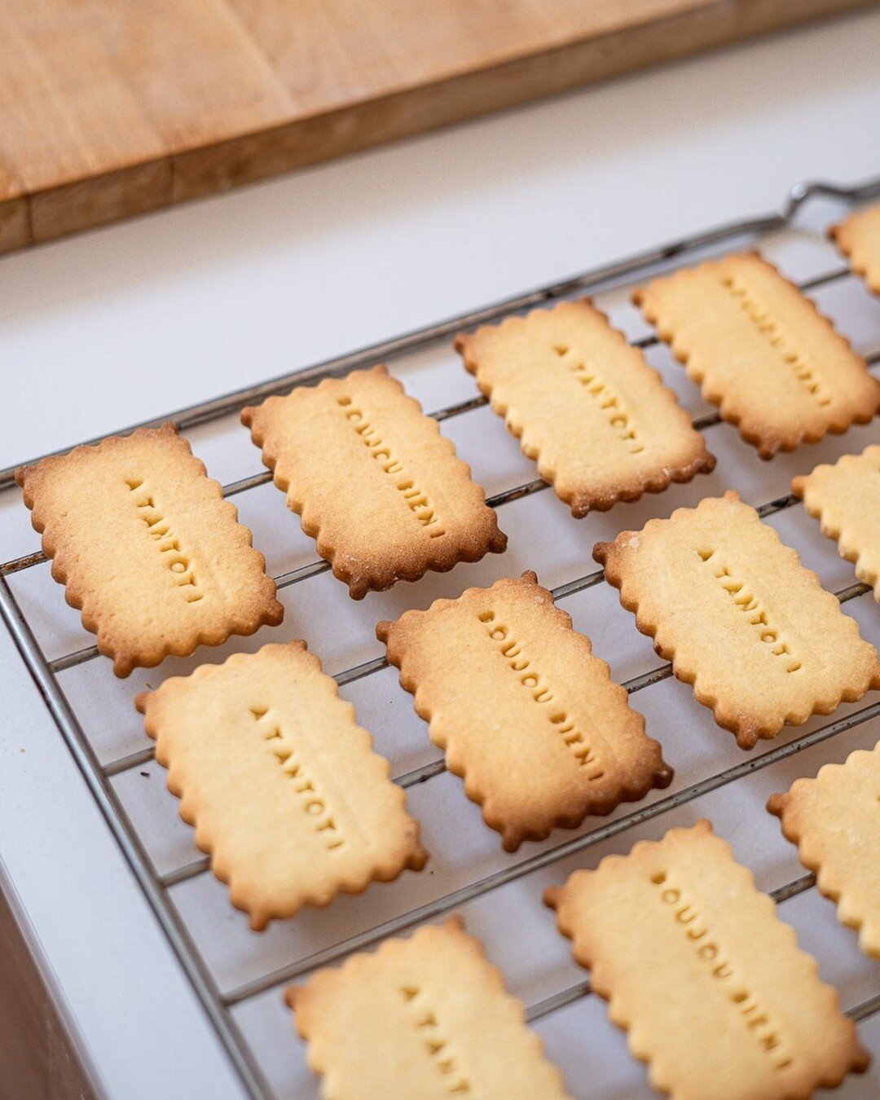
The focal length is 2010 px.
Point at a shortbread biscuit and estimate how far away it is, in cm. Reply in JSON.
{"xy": [524, 709], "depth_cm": 41.8}
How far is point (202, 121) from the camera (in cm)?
50.1
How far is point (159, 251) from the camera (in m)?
0.500
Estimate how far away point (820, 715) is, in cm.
43.9
